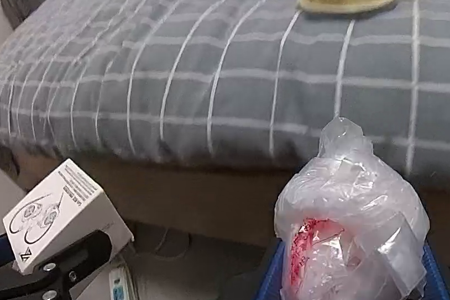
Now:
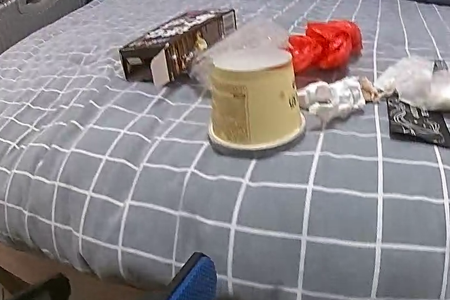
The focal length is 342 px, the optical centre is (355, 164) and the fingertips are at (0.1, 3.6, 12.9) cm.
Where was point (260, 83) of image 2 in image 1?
out of view
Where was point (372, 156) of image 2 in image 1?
out of view
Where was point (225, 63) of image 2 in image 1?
out of view
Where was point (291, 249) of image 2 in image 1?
[400, 100]
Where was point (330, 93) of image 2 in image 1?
out of view
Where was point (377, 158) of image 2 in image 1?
out of view
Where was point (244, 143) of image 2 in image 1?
[342, 4]
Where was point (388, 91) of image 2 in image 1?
out of view
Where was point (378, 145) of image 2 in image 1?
out of view
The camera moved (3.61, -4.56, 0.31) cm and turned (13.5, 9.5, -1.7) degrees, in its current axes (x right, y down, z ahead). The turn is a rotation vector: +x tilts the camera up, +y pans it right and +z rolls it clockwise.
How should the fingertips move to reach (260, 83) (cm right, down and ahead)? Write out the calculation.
Same point in image 1: out of view, so can't triangulate
Depth ≈ 23.6 cm
Right of the camera ≈ -6.9 cm
Down from the camera ≈ -5.8 cm
Offset = (right, down, depth) − fingertips = (-6.9, -5.8, 23.6) − (0.1, 3.6, 12.9) = (-7.0, -9.4, 10.7) cm
If I closed now, would that point be between the fingertips? no
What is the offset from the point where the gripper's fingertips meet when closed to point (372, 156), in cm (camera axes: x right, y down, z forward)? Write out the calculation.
Same point in image 1: out of view, so can't triangulate
Depth ≈ 26.7 cm
Right of the camera = (x − centre x) × depth / focal length = (372 − 355) × 26.7 / 342 = 1.3 cm
Down from the camera = (y − centre y) × depth / focal length = (156 − 164) × 26.7 / 342 = -0.6 cm
Offset = (right, down, depth) − fingertips = (1.3, -0.6, 26.7) − (0.1, 3.6, 12.9) = (1.2, -4.2, 13.8) cm
If I closed now, would that point be between the fingertips? no
